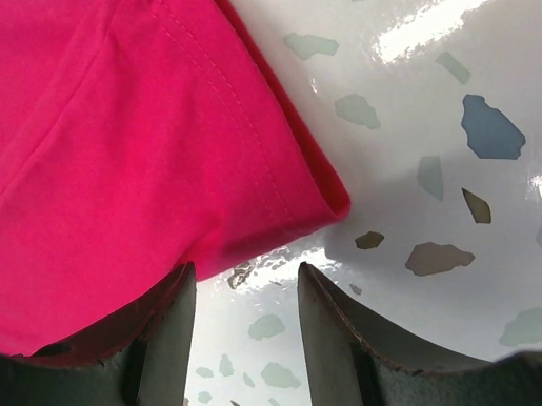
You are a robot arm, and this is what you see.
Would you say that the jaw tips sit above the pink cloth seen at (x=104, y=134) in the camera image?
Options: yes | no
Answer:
no
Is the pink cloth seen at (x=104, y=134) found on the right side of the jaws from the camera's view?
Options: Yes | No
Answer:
No
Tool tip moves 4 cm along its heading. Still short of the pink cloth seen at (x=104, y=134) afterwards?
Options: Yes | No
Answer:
Yes
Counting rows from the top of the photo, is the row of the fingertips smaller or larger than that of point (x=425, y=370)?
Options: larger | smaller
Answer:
smaller
